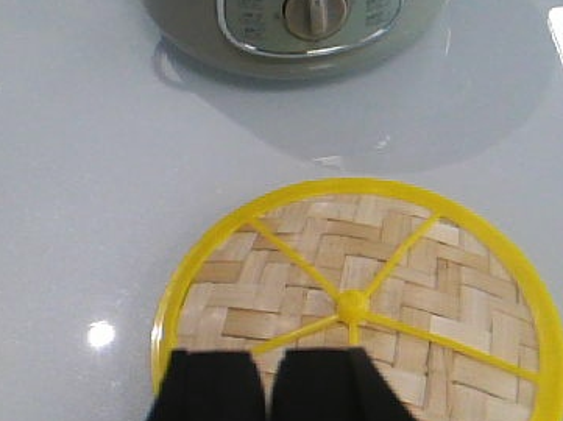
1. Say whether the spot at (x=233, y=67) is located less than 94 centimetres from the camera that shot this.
yes
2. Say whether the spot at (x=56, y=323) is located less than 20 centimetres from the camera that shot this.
no
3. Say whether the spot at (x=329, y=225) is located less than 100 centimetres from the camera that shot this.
yes
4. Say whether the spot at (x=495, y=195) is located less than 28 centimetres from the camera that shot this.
no
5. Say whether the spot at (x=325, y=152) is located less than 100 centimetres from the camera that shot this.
yes
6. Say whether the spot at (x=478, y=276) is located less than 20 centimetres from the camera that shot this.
no
